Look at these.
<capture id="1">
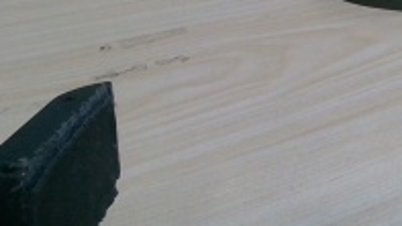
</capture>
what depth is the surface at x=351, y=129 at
0.212 meters
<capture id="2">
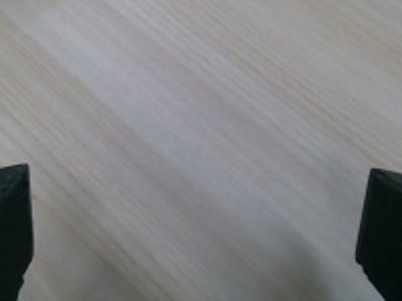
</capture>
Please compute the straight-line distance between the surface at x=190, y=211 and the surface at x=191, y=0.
0.075 meters
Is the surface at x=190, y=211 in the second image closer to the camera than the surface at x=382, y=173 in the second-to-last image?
yes
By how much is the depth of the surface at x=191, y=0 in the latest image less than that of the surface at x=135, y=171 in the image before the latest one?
0.047 meters
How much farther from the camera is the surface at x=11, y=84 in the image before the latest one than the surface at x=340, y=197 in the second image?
0.110 meters
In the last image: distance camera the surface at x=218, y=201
0.127 meters
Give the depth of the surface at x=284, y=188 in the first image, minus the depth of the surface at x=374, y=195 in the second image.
0.098 meters
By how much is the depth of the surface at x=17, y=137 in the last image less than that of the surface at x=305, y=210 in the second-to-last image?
0.055 meters
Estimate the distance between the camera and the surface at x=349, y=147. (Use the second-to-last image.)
0.205 meters
